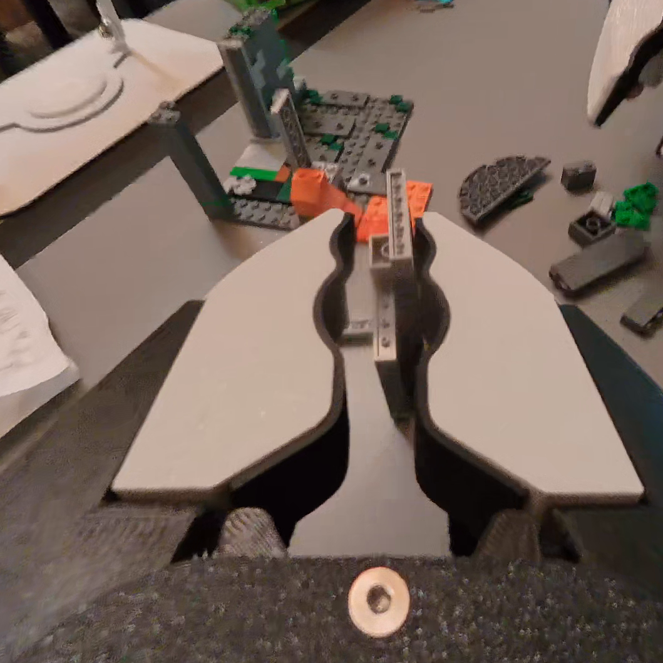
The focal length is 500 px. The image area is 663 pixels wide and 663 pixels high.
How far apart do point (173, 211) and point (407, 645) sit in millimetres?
307

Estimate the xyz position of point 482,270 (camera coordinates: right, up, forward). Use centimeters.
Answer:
(3.1, 1.3, 9.9)

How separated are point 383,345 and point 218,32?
39.9 centimetres

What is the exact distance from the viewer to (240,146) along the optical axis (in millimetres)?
342

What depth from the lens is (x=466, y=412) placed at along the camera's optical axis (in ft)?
0.243

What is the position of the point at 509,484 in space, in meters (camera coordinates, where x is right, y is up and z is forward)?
(0.023, -0.019, 0.066)

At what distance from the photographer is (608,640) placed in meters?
0.049

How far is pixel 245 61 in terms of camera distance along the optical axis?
11.01 inches

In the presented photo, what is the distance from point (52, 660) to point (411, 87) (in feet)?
1.193

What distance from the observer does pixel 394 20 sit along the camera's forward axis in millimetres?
393

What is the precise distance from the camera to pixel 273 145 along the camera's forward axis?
12.79 inches

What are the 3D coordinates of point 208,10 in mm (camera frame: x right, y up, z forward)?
(-119, 314, 463)

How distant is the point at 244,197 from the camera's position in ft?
1.006

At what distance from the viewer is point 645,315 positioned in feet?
0.693

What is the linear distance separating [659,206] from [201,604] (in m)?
0.284

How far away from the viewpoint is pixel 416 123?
0.318 metres
